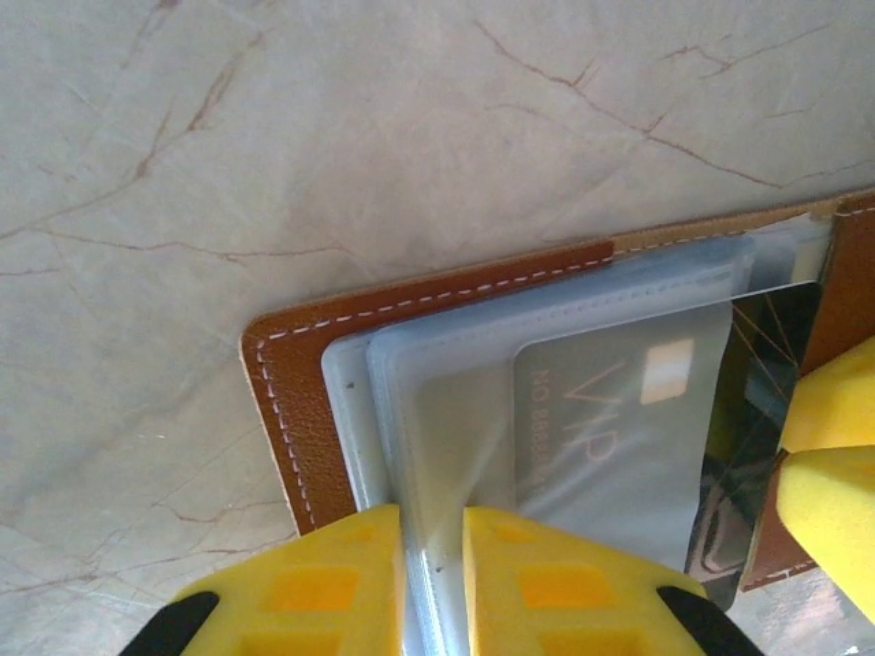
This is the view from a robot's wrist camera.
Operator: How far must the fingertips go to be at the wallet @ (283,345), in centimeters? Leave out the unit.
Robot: 4.3
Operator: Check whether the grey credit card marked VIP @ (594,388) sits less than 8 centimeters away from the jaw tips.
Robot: yes
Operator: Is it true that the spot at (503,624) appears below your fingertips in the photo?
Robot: yes
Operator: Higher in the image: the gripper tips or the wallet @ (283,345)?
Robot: the wallet @ (283,345)
